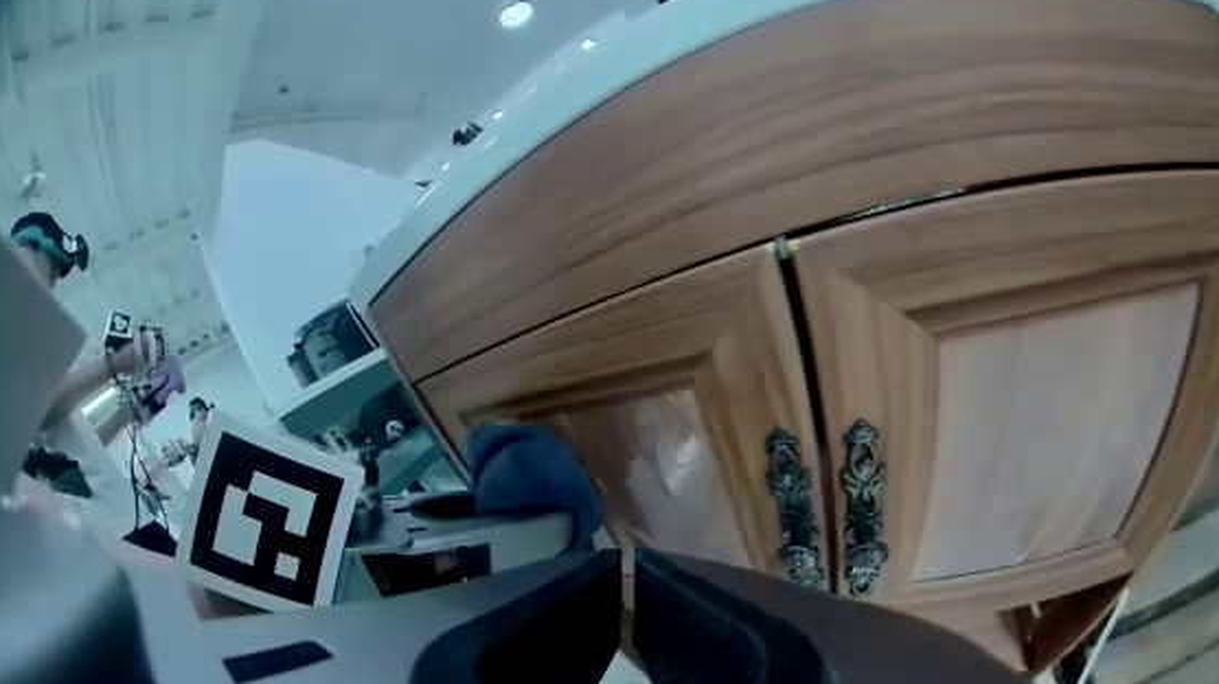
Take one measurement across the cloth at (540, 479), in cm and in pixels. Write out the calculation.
Real size ≈ 9.3 cm
Endpoints: (468, 454), (604, 502)
Size in pixels = √((604 - 468)² + (502 - 454)²) = 144 px
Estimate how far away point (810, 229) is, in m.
0.099
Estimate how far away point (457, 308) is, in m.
0.181
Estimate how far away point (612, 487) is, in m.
0.221
